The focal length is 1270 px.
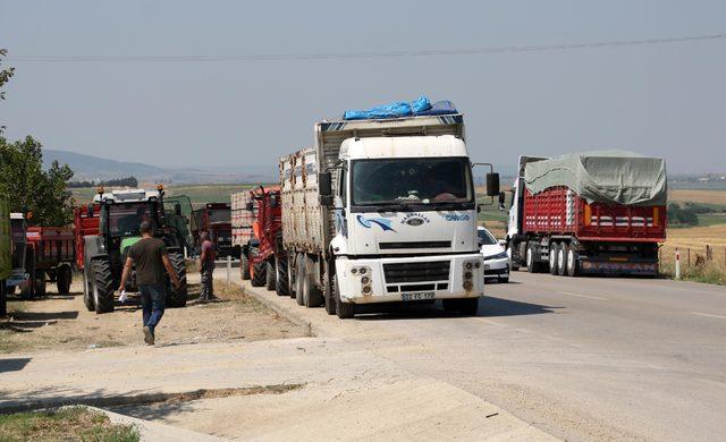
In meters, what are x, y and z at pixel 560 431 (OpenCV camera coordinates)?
(1.51, 1.61, 9.68)

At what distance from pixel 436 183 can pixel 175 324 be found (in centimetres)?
585

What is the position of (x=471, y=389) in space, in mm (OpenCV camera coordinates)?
(1019, 1585, 11930)

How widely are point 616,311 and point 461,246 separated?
350cm

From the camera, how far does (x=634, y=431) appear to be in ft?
32.2

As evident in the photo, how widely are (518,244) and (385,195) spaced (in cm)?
2591

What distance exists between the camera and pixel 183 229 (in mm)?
30953

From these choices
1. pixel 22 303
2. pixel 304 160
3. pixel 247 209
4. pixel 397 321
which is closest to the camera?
pixel 397 321

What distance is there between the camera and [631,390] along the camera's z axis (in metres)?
12.0

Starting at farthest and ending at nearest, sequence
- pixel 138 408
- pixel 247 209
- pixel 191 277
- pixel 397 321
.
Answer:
1. pixel 191 277
2. pixel 247 209
3. pixel 397 321
4. pixel 138 408

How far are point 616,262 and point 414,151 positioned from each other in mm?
18722

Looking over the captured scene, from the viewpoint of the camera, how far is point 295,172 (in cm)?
2728

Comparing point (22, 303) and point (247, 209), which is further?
point (247, 209)

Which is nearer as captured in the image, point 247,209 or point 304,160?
point 304,160

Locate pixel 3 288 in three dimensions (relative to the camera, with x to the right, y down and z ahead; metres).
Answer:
(-7.56, 1.42, 26.69)

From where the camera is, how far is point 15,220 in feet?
109

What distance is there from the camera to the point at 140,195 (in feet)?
95.0

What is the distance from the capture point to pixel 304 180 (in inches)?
1013

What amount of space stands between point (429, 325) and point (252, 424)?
30.3 feet

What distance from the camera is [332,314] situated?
22.9 m

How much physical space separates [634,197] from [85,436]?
99.9ft

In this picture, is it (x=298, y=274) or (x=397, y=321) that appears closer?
(x=397, y=321)

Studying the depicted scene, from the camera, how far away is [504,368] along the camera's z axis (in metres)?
13.8
